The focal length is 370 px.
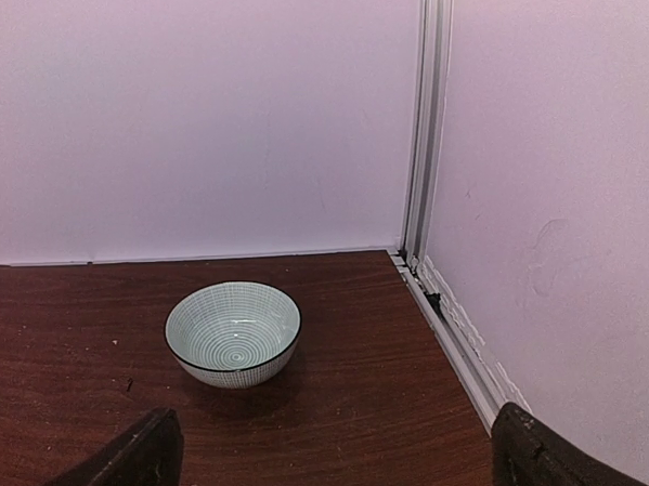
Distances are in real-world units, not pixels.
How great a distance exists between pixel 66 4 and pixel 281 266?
0.46 meters

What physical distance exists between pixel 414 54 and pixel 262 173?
0.825 ft

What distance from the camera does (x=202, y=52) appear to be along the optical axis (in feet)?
1.26

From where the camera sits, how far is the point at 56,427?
226 mm

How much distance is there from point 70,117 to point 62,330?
0.27 metres

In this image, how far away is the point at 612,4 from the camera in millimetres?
160

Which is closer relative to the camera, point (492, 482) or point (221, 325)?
point (492, 482)

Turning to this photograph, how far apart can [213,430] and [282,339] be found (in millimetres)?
95

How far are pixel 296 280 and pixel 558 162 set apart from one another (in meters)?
0.32

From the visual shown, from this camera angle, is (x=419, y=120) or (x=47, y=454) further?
(x=419, y=120)

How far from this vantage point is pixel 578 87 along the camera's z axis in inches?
8.44

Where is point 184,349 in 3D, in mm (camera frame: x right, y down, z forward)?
(-114, 86, 276)

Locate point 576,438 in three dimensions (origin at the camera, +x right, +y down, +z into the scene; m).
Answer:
(0.207, 0.163, 0.223)

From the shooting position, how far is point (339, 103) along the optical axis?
43.8cm

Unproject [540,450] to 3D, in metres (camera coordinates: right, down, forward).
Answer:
(0.050, 0.049, 0.066)

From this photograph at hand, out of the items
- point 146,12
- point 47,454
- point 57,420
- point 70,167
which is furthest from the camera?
point 70,167

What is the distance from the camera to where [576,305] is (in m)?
0.24

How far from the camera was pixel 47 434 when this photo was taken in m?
0.22

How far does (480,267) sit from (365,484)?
261mm

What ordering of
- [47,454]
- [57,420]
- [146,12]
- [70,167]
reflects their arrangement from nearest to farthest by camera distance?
[47,454] < [57,420] < [146,12] < [70,167]

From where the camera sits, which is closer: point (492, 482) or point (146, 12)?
point (492, 482)

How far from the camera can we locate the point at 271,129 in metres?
0.44

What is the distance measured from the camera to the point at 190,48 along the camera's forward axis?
0.38 m
